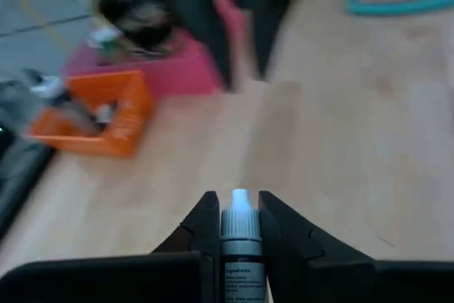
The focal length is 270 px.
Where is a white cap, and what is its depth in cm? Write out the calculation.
Pixel: (240, 226)
Edge pixels: (241, 188), (241, 239)
Size in the image = 239 − 188 = 51 px
Real size ≈ 1.8 cm
Depth = focal length × real size ÷ size in the image = 270 × 1.8 ÷ 51 = 9.5 cm
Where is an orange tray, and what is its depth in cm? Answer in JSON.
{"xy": [100, 88], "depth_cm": 40.3}
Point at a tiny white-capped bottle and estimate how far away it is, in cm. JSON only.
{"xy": [242, 286], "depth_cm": 8.2}
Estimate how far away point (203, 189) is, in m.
0.294
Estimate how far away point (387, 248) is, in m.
0.208
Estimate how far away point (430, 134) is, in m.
0.243
